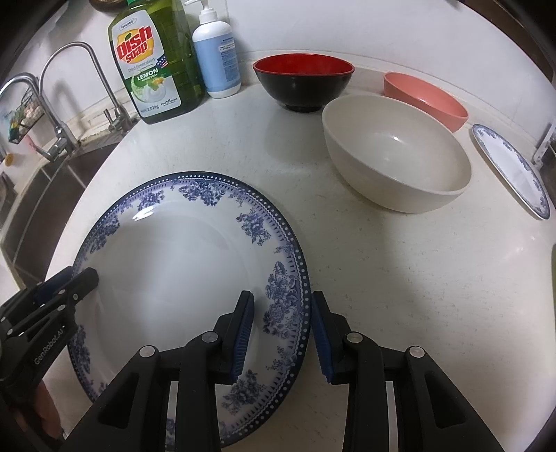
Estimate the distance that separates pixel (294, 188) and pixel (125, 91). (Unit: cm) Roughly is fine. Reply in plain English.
Somewhere around 45 centimetres.
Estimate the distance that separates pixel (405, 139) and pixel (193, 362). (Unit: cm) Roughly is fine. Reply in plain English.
Somewhere around 23 centimetres.
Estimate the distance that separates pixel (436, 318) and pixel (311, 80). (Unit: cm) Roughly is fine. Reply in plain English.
Somewhere around 22 centimetres.
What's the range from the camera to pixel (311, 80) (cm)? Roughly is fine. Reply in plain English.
I'd estimate 16 centimetres.
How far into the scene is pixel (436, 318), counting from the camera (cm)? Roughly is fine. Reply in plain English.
Somewhere near 11 centimetres.
